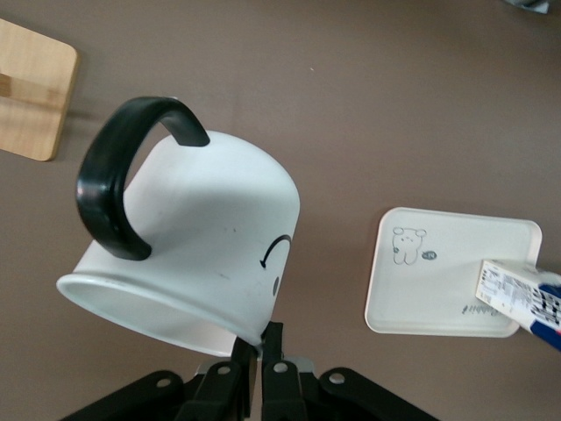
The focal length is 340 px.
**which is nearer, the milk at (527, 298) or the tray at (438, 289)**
the milk

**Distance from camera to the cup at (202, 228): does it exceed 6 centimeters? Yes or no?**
yes

